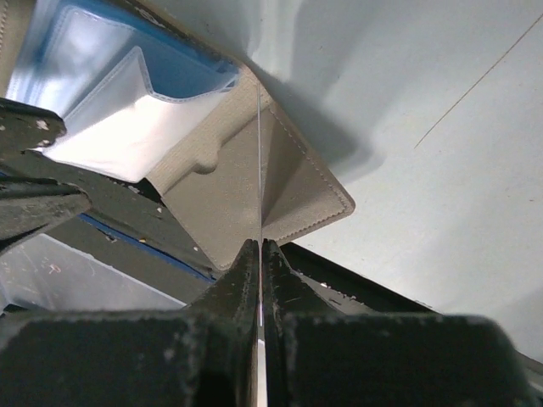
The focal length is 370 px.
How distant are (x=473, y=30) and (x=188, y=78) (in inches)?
3.81

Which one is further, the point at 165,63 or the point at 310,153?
the point at 310,153

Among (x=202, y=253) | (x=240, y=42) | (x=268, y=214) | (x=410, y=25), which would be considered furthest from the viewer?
(x=202, y=253)

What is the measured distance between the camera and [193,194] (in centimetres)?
20.2

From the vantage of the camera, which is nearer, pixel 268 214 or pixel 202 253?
pixel 268 214

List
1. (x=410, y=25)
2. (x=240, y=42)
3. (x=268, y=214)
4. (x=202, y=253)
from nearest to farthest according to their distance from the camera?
(x=410, y=25), (x=240, y=42), (x=268, y=214), (x=202, y=253)

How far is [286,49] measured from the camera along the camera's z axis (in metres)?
0.137

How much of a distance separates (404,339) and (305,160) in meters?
0.131

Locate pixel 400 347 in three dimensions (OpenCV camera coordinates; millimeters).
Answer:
(12, 13, 33)

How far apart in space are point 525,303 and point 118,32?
0.745ft

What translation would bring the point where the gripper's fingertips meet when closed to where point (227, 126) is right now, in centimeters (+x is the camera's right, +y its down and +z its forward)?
(-1.6, -5.3, 1.7)

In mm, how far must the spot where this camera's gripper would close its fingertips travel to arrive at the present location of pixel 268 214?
39

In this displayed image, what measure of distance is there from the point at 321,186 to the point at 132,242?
0.171 meters

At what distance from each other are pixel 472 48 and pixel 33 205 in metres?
0.145

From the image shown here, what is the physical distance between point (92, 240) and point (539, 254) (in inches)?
11.53

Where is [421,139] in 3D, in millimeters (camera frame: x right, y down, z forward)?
(59, -25, 145)

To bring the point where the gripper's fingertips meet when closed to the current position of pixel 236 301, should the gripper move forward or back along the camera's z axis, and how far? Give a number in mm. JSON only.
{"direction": "back", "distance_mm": 65}

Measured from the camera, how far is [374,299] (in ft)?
0.762

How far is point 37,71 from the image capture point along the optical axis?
0.484 ft

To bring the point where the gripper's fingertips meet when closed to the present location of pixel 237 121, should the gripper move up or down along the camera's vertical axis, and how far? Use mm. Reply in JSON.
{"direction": "up", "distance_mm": 54}

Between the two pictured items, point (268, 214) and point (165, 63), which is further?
point (268, 214)

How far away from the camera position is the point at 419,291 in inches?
8.34

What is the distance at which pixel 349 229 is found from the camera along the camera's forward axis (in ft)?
0.636

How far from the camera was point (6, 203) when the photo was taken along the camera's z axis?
0.326 feet

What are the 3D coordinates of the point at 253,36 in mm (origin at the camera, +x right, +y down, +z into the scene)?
(-7, -63, 137)

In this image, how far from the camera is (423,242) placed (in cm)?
18.4

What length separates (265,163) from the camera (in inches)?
6.67
